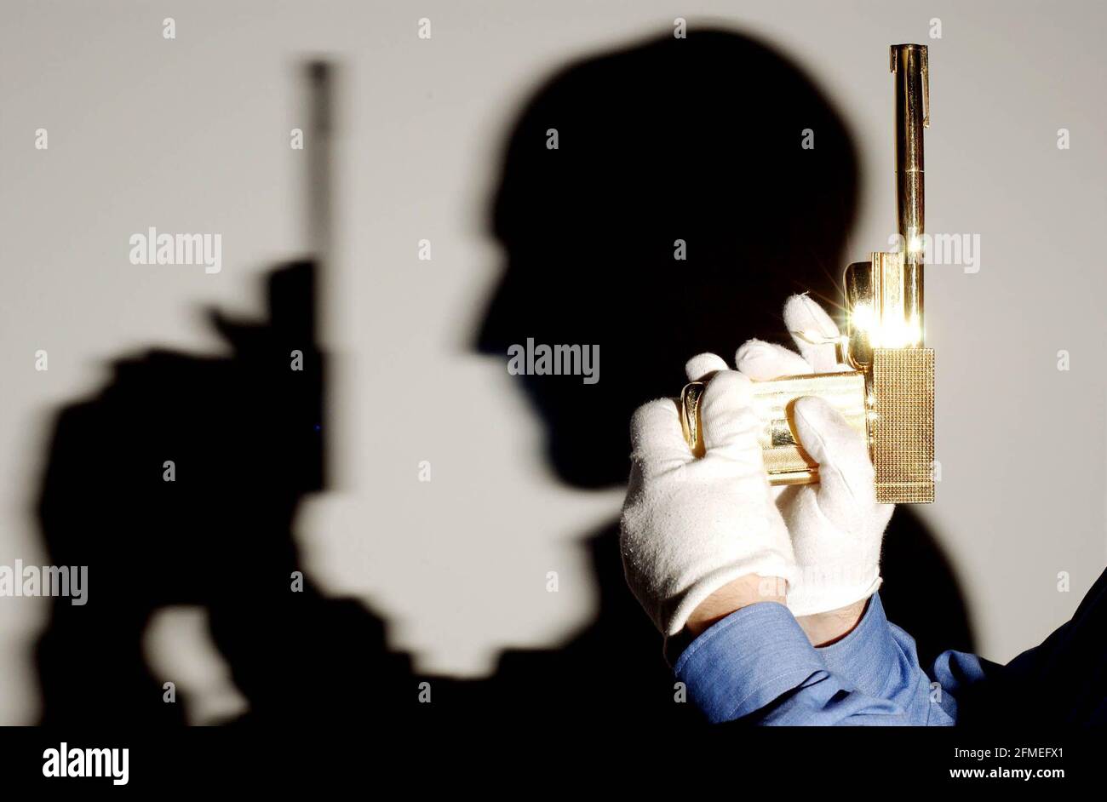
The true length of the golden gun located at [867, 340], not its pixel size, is 193 mm.
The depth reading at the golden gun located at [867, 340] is 542 mm.
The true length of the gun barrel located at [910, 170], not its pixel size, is 129 mm.
